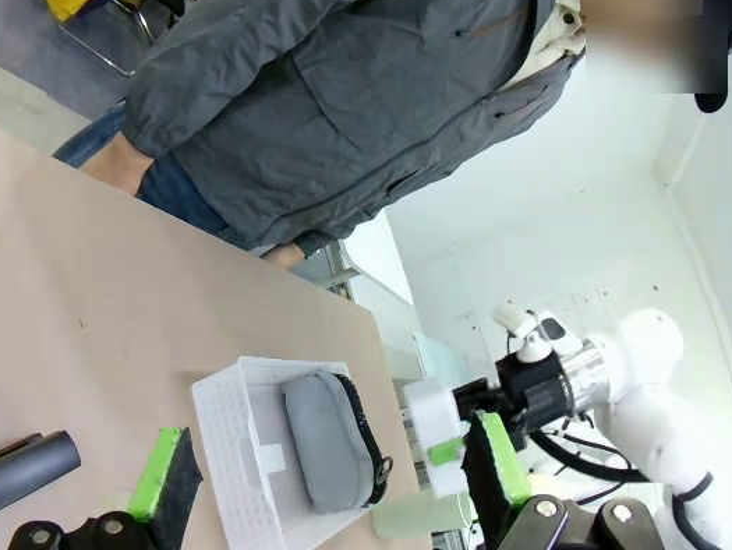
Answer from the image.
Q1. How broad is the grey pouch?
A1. 10.5 centimetres

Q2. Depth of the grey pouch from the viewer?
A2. 64.3 centimetres

